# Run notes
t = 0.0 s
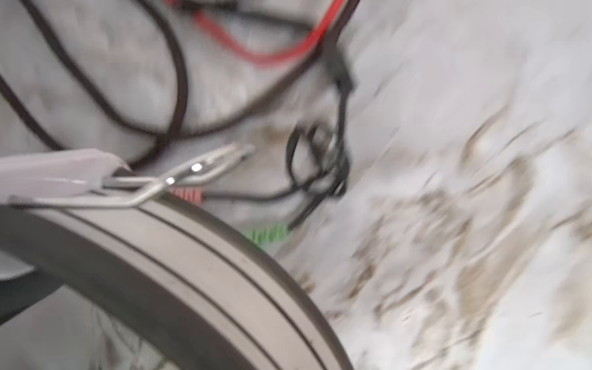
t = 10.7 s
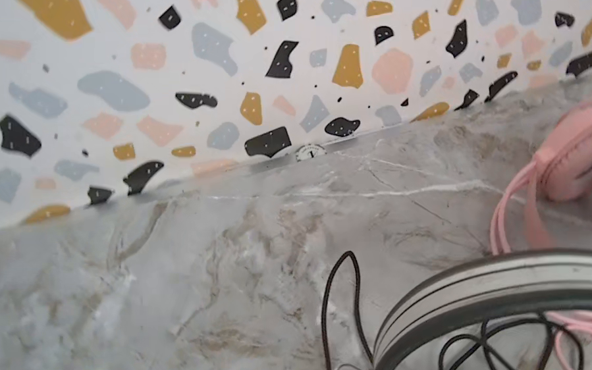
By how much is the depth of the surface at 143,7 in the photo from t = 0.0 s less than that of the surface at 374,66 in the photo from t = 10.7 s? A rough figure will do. 35 centimeters.
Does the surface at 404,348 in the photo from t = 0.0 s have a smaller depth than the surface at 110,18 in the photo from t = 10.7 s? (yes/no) Yes.
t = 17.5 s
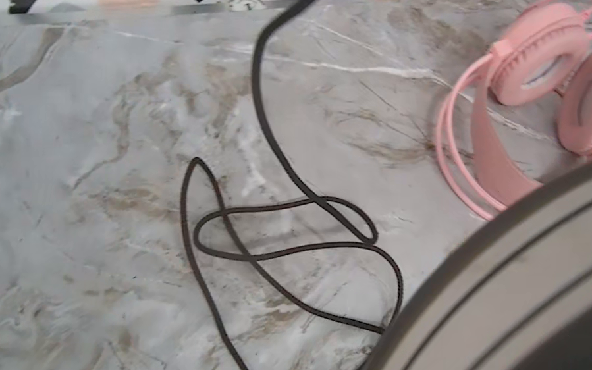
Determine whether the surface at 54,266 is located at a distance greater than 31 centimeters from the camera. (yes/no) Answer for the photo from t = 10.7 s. Yes.
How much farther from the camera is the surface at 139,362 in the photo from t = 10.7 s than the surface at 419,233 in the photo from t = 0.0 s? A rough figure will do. 21 centimeters.
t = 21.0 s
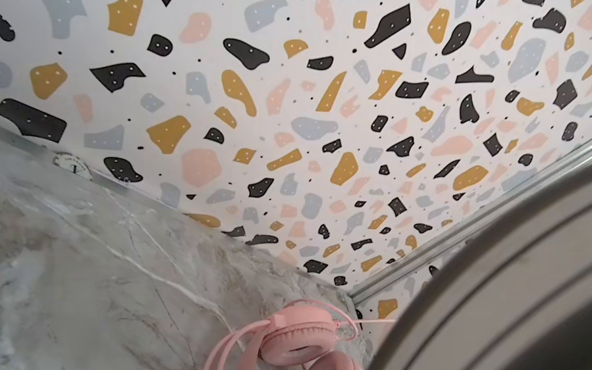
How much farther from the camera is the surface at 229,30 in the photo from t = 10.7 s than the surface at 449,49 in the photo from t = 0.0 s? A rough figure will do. 30 centimeters.
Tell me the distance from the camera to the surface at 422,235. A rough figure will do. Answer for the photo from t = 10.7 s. Around 46 centimeters.
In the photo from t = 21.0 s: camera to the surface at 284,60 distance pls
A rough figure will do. Around 52 centimeters.
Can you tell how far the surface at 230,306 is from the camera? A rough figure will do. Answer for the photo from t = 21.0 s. Around 58 centimeters.
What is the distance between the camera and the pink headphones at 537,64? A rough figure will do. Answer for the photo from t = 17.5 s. Around 44 centimeters.
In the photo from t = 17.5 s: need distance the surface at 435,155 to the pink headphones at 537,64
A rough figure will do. Around 13 centimeters.
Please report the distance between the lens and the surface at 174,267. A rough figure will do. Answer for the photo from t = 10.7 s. Around 45 centimeters.
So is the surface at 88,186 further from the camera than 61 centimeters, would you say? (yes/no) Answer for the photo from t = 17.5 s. No.
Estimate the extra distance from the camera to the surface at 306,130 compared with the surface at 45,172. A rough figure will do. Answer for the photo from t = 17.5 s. Around 6 centimeters.
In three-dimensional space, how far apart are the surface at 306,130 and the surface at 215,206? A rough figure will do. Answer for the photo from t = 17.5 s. Around 11 centimeters.
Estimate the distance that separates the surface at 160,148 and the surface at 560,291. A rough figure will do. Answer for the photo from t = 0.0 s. Around 18 centimeters.
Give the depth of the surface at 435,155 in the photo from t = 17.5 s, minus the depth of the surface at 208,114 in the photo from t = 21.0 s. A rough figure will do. -11 centimeters.
